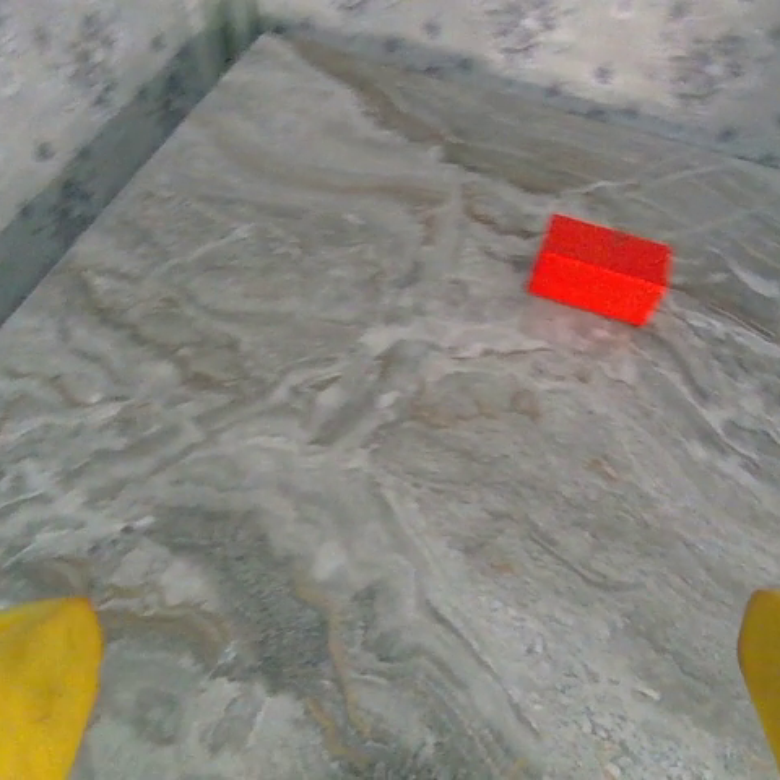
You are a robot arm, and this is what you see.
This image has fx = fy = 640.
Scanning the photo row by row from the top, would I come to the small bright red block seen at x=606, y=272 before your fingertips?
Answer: yes
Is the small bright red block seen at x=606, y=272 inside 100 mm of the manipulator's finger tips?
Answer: no
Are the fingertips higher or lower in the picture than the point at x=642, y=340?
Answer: lower
